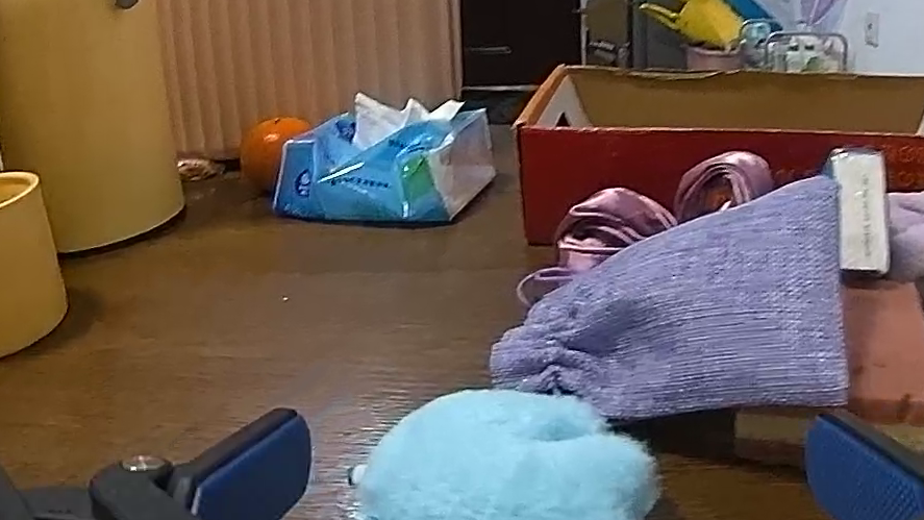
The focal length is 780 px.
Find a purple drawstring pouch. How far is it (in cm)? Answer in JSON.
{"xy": [691, 327], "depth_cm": 24.8}
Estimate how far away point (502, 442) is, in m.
0.208
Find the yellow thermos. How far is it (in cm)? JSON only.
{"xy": [69, 29], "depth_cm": 39.9}
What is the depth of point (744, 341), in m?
0.236
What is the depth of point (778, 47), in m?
2.010
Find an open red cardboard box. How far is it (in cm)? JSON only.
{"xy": [784, 140], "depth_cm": 40.3}
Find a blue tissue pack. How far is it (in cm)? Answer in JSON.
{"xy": [386, 175], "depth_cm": 47.7}
